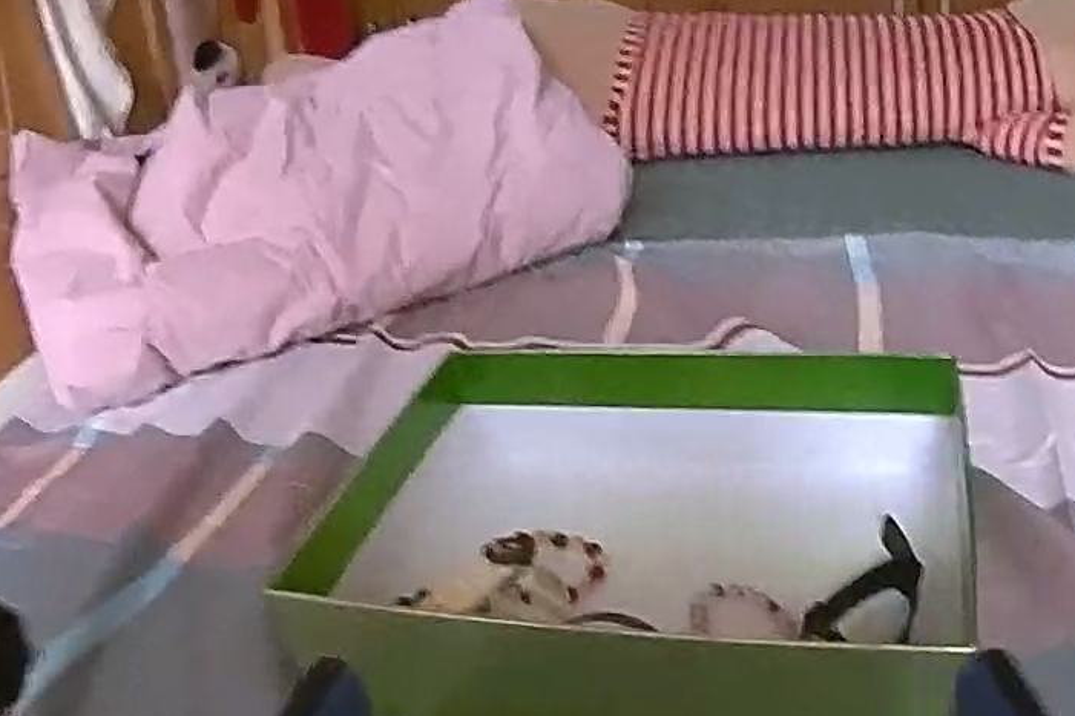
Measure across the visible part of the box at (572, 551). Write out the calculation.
Physical span ~ 28.5 cm
Endpoints: (307, 538), (971, 572)
Apparent span = sqrt((971 - 307)**2 + (572 - 538)**2) = 665 px
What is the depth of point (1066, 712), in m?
0.336
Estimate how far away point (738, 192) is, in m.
0.945
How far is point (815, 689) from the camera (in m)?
0.307
